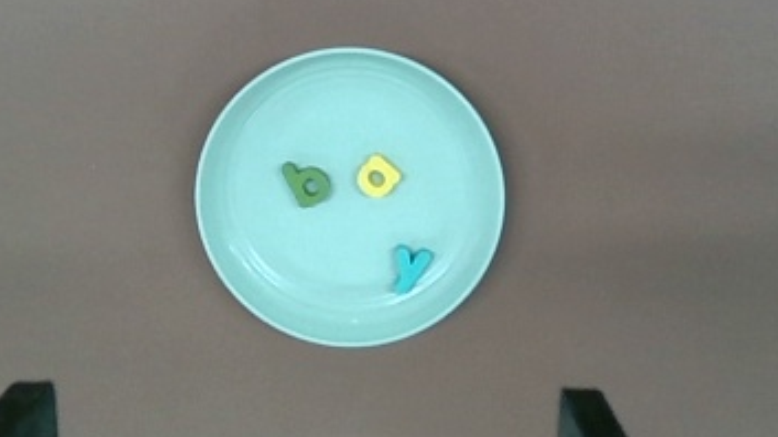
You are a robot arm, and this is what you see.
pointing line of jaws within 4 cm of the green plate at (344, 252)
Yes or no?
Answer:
No
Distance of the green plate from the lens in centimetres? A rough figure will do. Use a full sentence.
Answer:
Relative to the camera, the green plate sits at a depth of 57 cm.
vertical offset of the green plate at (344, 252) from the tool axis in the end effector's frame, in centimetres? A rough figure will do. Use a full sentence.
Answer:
The up/down move of the end effector in its own frame that lines it up with the green plate at (344, 252) is 9 cm down.
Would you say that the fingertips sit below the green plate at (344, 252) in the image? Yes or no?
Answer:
Yes.
